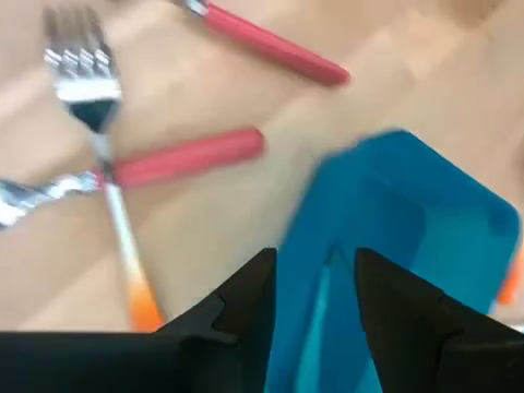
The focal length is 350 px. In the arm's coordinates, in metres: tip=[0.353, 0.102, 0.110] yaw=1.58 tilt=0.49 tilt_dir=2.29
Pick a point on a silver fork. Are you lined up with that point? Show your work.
Silver fork: pixel (78, 50)
Going straight down, the gripper lands at: (227, 224)
Offset right in the picture ≈ -0.079 m
Offset up in the picture ≈ 0.093 m
Picture right, in the arm's axes = (cos(yaw), sin(yaw)) = (cos(1.58), sin(1.58)) = (-0.009, 1.000)
Picture up, in the arm's axes = (-sin(yaw), cos(yaw)) = (-1.000, -0.009)
Move = offset right × picture right + offset up × picture up = -0.079 × (-0.009, 1.000) + 0.093 × (-1.000, -0.009) = (-0.092, -0.080) m
Goal = tip + move = (0.353, 0.102) + (-0.092, -0.080) = (0.261, 0.022) m
Length of the move = √((-0.092)² + (-0.080)²) = 0.122 m
Lined up (within 0.02 m)? 0.122 ≥ 0.02, so no
